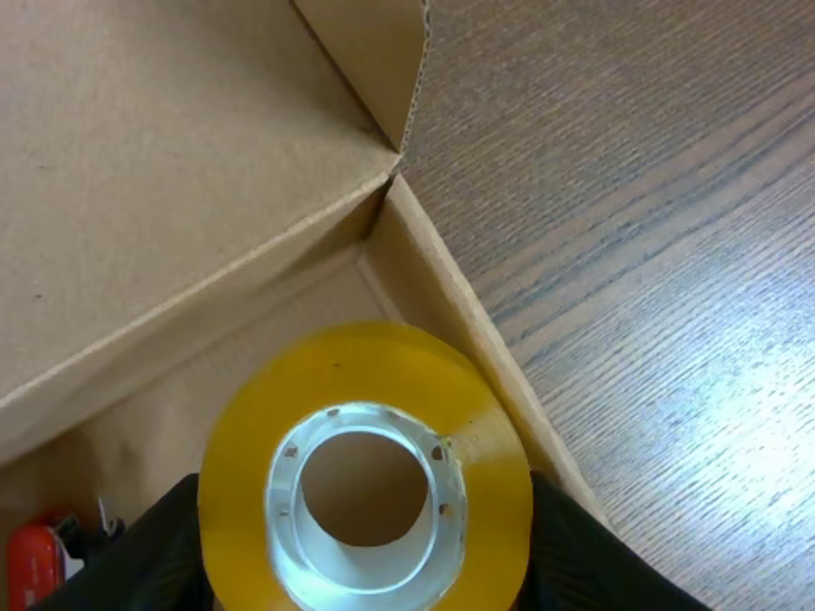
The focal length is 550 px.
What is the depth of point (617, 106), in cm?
20.2
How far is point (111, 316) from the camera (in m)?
0.092
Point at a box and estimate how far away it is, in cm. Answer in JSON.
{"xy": [123, 204], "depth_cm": 9.5}
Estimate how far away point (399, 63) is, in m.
0.081
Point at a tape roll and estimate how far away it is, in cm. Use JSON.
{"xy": [364, 426], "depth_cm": 8.1}
